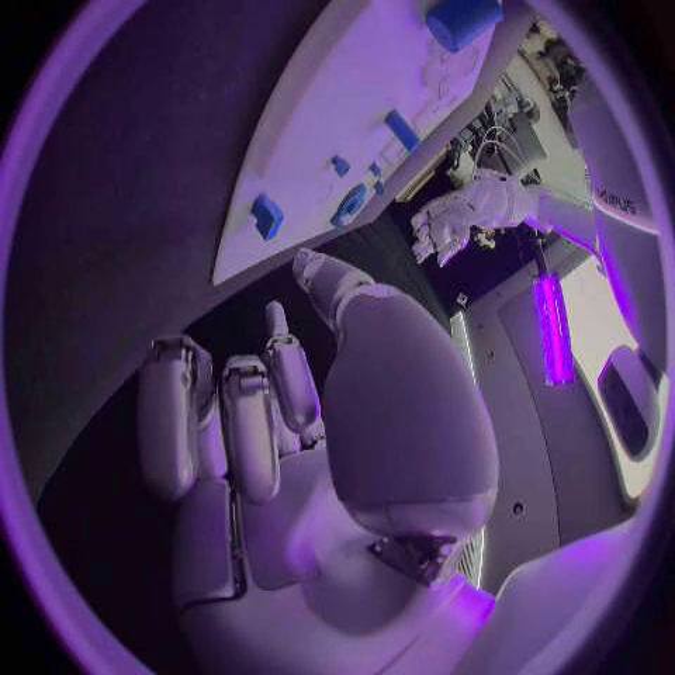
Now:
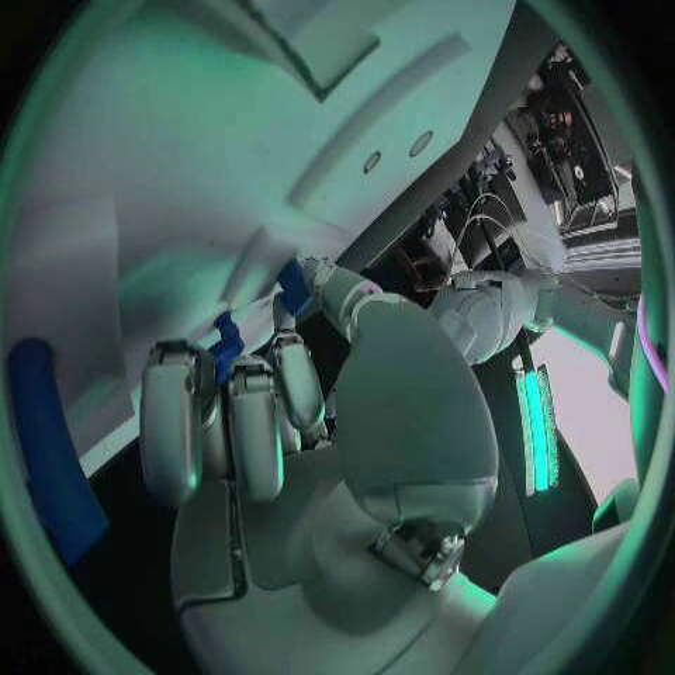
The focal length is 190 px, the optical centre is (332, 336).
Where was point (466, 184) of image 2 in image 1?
[484, 120]
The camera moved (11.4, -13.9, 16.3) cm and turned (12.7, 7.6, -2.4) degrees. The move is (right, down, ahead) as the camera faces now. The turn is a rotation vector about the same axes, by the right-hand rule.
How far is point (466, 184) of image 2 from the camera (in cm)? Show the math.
Same point in image 1: (484, 120)
Lens distortion: too large to triangulate
Estimated depth ≈ 46.1 cm
